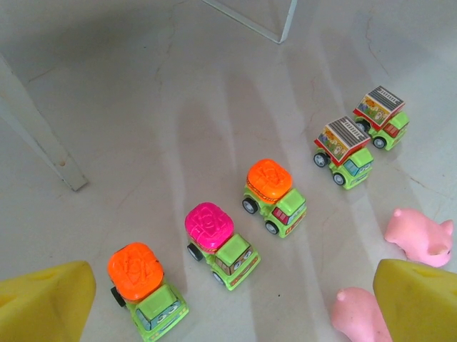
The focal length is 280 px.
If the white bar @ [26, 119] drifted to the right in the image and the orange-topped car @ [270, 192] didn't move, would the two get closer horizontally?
yes
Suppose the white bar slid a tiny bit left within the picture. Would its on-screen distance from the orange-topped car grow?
yes
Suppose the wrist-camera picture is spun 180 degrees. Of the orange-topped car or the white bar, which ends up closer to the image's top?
the orange-topped car
